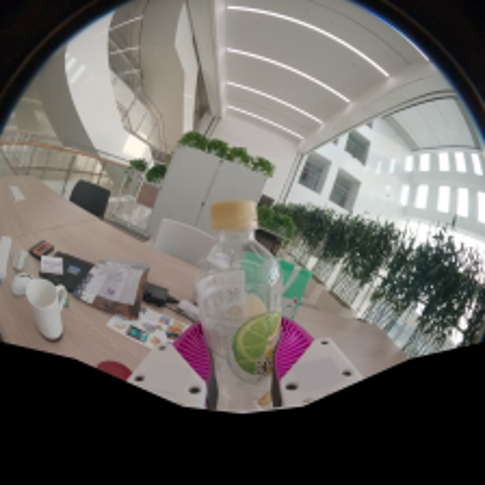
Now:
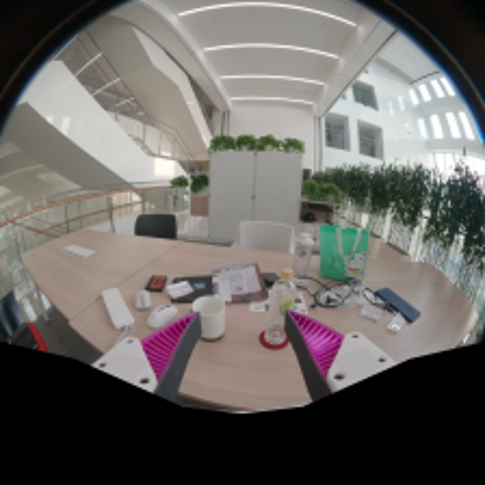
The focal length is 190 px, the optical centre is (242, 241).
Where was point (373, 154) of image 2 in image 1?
[342, 204]
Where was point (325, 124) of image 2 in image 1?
[306, 162]
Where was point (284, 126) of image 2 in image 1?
[265, 150]
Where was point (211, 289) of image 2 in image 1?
[81, 279]
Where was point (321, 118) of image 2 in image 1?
[304, 154]
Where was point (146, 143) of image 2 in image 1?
[129, 117]
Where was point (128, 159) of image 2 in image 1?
[106, 125]
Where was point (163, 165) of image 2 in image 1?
[134, 145]
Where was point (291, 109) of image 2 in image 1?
[278, 136]
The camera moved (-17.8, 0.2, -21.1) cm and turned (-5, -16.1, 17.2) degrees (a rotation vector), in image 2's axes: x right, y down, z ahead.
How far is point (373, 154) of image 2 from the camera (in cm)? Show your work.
Match in image 1: (342, 204)
Lens distortion: too large to triangulate
Depth by eye ≈ 530.4 cm
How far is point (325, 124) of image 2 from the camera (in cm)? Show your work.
Match in image 1: (306, 162)
Lens distortion: too large to triangulate
Depth by eye ≈ 664.0 cm
